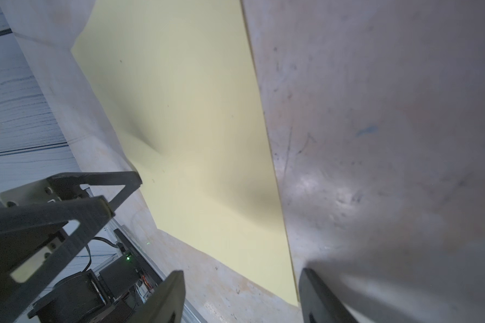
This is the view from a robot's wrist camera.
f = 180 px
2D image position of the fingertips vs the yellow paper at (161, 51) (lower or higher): lower
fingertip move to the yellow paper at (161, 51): left 4.1 cm, up 9.6 cm, forward 4.1 cm
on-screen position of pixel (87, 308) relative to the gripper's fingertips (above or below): below
